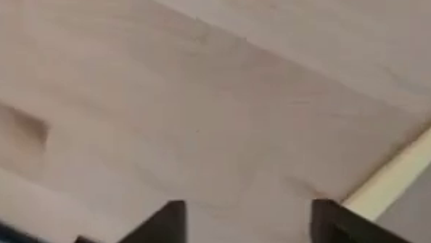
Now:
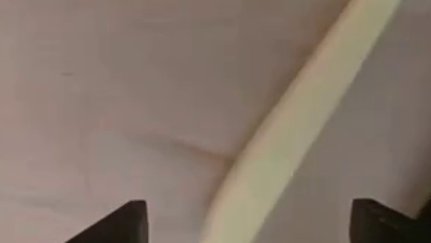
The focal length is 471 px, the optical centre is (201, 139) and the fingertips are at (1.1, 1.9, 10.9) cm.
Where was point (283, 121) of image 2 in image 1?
[375, 186]
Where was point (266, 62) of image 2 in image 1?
[375, 148]
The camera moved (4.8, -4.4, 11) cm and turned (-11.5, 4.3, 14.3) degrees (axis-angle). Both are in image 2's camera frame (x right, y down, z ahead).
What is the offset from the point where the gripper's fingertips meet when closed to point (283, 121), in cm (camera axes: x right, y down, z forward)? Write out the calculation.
Same point in image 1: (375, 186)
Lens distortion: small
Without the rotation = (375, 186) rotated by (11.5, -4.3, -14.3) degrees = (332, 53)
Disparity in y = 53 − 121 = -68 px
Pixels from centre = 53 − 139 = -86 px
Depth = (focal length × move down − pixels from centre × move ahead) ÷ disparity = (471 × (-4.4) − (-86) × 11) ÷ (-68) = (-2072.4 − (-946)) ÷ (-68) = -1126.4 ÷ (-68) = 16.6 cm
Right of the camera = (x − centre x) × depth ÷ focal length = (283 − 201) × 16.6 ÷ 471 = 2.9 cm
Down from the camera = (y − centre y) × depth ÷ focal length = (121 − 139) × 16.6 ÷ 471 = -0.6 cm
Offset = (right, down, depth) − fingertips = (2.9, -0.6, 16.6) − (1.1, 1.9, 10.9) = (1.8, -2.5, 5.7) cm
If I closed now, would that point be between the fingertips? no
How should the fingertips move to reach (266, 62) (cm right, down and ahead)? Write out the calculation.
Same point in image 1: (375, 148)
Lens distortion: small
Without the rotation = (375, 148) rotated by (11.5, -4.3, -14.3) degrees = (325, 15)
Disparity in x = 325 − 266 = 59 px
Pixels from centre = 325 − 201 = 124 px
Depth = (focal length × move right − pixels from centre × move ahead) ÷ disparity = (471 × 4.8 − 124 × 11) ÷ 59 = (2260.8 − 1364) ÷ 59 = 896.8 ÷ 59 = 15.2 cm
Right of the camera = (x − centre x) × depth ÷ focal length = (266 − 201) × 15.2 ÷ 471 = 2.1 cm
Down from the camera = (y − centre y) × depth ÷ focal length = (62 − 139) × 15.2 ÷ 471 = -2.5 cm
Offset = (right, down, depth) − fingertips = (2.1, -2.5, 15.2) − (1.1, 1.9, 10.9) = (1.0, -4.4, 4.3) cm
If I closed now, would that point be between the fingertips? no
